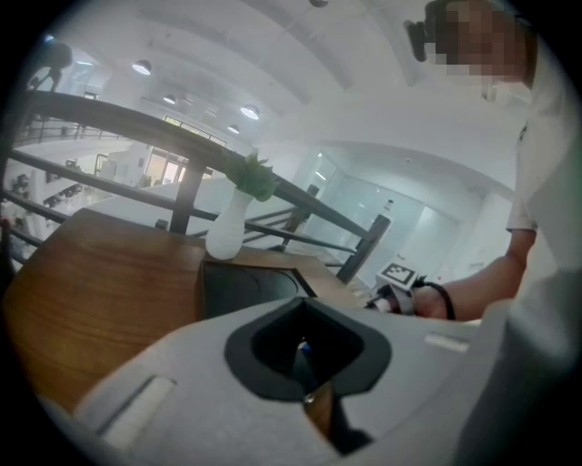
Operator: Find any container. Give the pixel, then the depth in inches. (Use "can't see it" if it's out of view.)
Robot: <245, 286>, 9.7 inches
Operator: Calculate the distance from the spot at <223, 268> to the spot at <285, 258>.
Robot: Roughly 14.8 inches in a straight line.
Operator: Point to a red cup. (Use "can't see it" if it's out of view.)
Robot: can't see it
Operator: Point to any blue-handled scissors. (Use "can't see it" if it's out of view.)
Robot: can't see it
